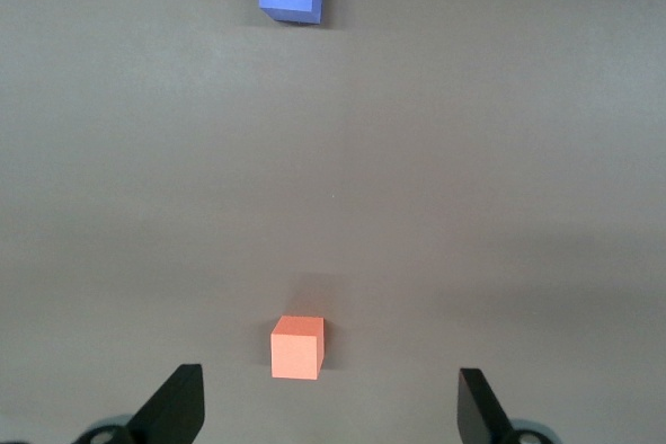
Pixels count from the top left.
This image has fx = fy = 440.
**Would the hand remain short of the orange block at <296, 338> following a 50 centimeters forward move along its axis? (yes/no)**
no

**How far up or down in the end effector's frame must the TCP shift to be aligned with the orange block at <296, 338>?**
down: 14.5 centimeters

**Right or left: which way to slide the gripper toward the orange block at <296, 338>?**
left

